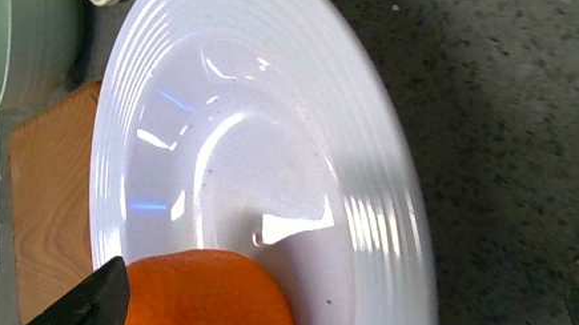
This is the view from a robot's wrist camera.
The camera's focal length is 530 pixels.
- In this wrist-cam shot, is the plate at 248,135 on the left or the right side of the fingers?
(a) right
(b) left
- (b)
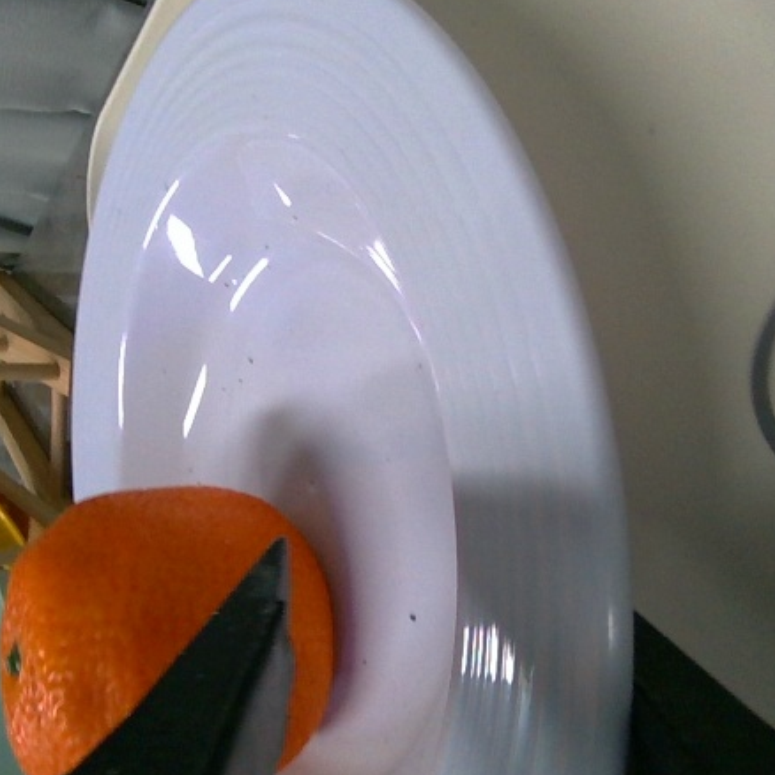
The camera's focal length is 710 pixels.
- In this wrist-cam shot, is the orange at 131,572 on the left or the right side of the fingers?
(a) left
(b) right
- (a)
